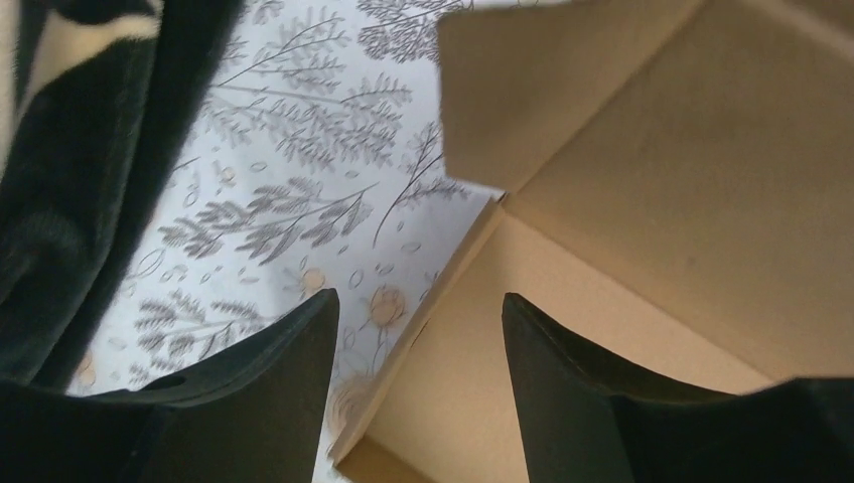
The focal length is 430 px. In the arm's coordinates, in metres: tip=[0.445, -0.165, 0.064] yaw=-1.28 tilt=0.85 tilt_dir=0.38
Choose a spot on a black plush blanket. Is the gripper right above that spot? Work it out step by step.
Black plush blanket: pixel (117, 55)
Spot straight below the gripper: (436, 282)
Offset right in the image ≈ -0.143 m
Offset up in the image ≈ 0.102 m
Image right, in the arm's axes = (cos(yaw), sin(yaw)) = (cos(-1.28), sin(-1.28)) = (0.287, -0.958)
Image up, in the arm's axes = (-sin(yaw), cos(yaw)) = (0.958, 0.287)
Move = offset right × image right + offset up × image up = -0.143 × (0.287, -0.958) + 0.102 × (0.958, 0.287) = (0.057, 0.166) m
Target = tip + move = (0.445, -0.165) + (0.057, 0.166) = (0.502, 0.001) m
Distance to move = √(0.057² + 0.166²) = 0.176 m
Lined up (within 0.02 m)? 0.176 ≥ 0.02, so no
